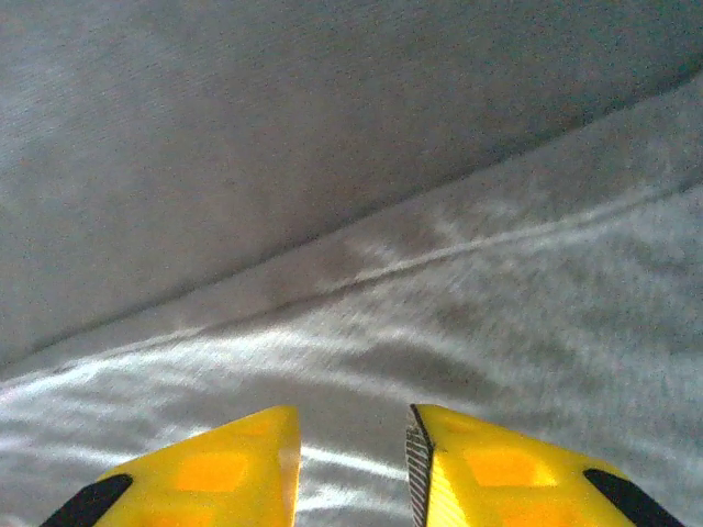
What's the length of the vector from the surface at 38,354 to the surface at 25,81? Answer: About 111 mm.
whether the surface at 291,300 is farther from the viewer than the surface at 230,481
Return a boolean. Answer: true
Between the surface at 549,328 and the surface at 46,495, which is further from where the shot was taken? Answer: My answer is the surface at 46,495.
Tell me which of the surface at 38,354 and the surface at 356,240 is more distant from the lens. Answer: That would be the surface at 38,354.
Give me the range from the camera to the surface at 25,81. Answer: Approximately 94 mm.
